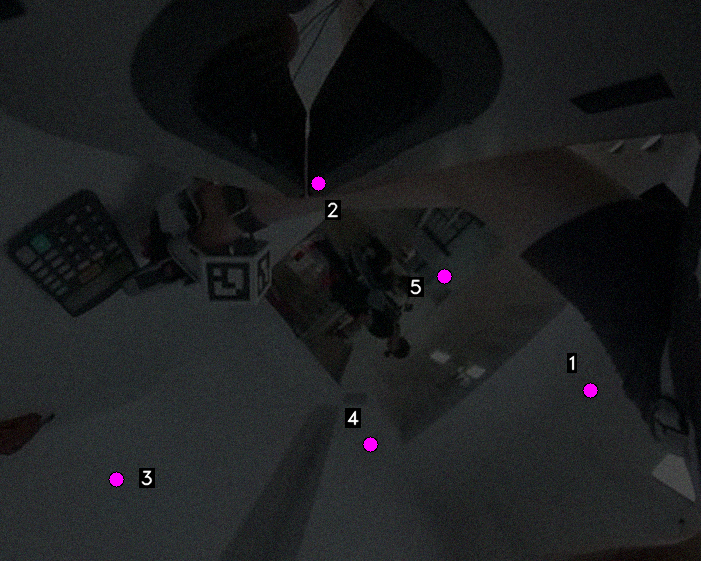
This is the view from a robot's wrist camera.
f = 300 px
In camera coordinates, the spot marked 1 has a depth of 204 centimetres.
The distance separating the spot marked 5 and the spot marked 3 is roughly 481 centimetres.
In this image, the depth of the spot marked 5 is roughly 481 centimetres.
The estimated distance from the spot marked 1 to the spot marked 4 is 186 centimetres.
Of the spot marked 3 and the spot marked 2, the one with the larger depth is the spot marked 3.
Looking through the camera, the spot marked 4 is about 202 centimetres away.
